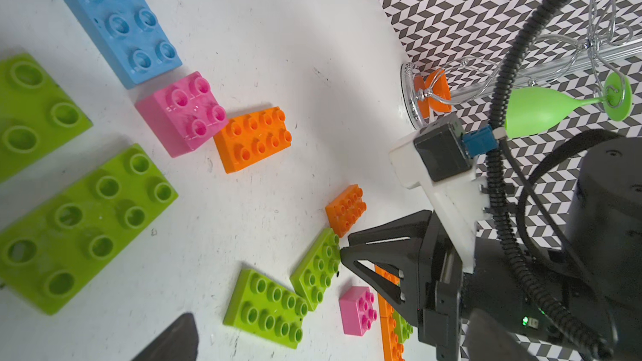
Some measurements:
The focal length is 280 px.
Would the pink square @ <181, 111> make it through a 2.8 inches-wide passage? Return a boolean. true
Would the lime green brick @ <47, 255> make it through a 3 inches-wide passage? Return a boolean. true
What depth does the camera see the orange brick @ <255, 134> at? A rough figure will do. around 21 centimeters
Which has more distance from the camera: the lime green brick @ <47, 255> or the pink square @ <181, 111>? the pink square
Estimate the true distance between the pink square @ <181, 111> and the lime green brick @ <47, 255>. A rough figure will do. around 8 centimeters
